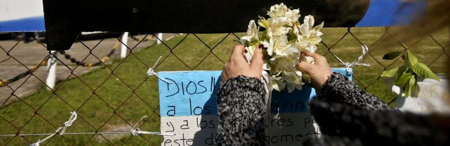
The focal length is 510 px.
[request] Give the depth of the blue painted paper at (206, 91) relative to the camera.
A) 591 mm
B) 1121 mm
C) 312 mm
[reply] B)
[request] What's the z-distance of the spot at (224, 116) from the camera?
A) 874 mm
B) 523 mm
C) 1460 mm
D) 2438 mm
[reply] A)
[request] How far off is the bouquet of white flowers at (283, 44) from the green leafy branch at (407, 71)?
A) 172 mm
B) 336 mm
[reply] B)
[request] Depth estimate for the green leafy branch at (407, 71), please.
A) 784 mm
B) 1111 mm
[reply] B)
[request] Can you tell how far the spot at (244, 19) is from the camera?
A) 1075 mm
B) 222 mm
C) 376 mm
D) 636 mm
[reply] A)
[request] Depth reading at the bouquet of white flowers at (283, 44)?
A) 1616 mm
B) 946 mm
[reply] B)
[request] The spot at (204, 14) — depth?
A) 1070 mm
B) 728 mm
C) 337 mm
D) 496 mm
[reply] A)
